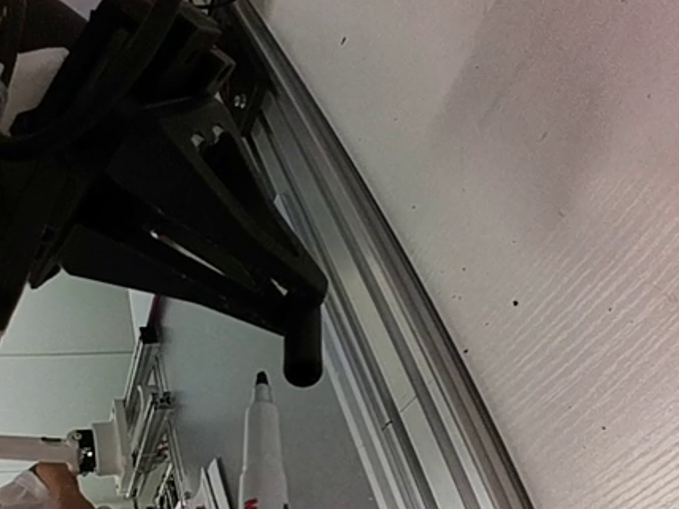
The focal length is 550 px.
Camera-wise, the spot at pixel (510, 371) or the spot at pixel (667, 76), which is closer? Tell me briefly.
It's the spot at pixel (667, 76).
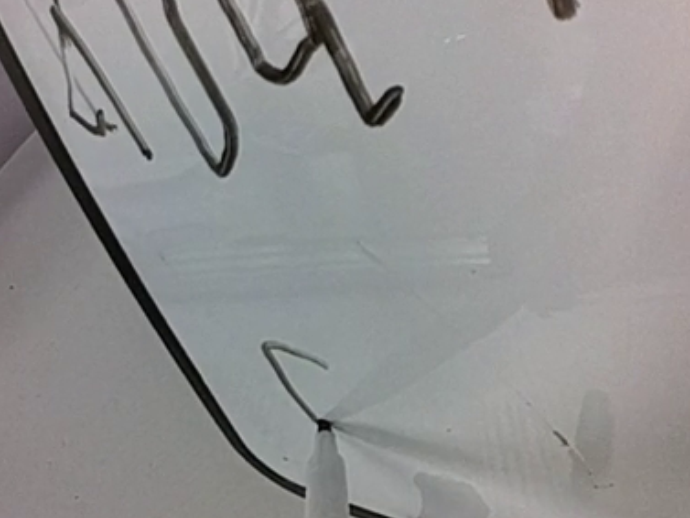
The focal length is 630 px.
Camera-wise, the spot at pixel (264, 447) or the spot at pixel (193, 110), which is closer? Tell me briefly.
It's the spot at pixel (193, 110).
